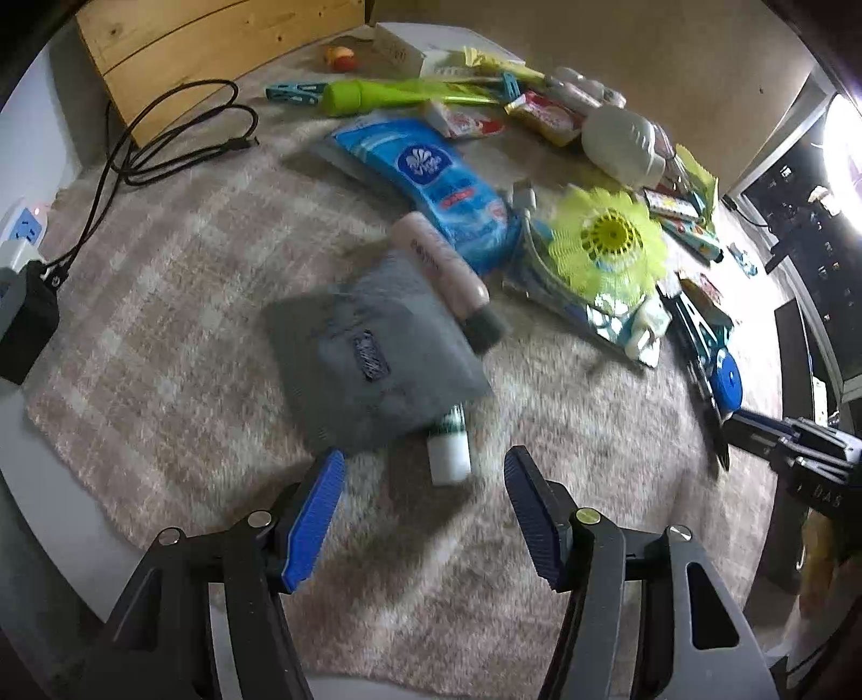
<question>nearer the camera? the blue tissue pack or the green-and-white marker</question>
<answer>the green-and-white marker</answer>
<question>How wide should I open the fingers to get around the green-and-white marker?</question>
<answer>1.5 cm</answer>
<question>What depth does the camera see the grey pouch at?</question>
<answer>12.1 cm</answer>
<question>How far is the pink tube from where the picture was taken?</question>
<answer>13.2 cm</answer>
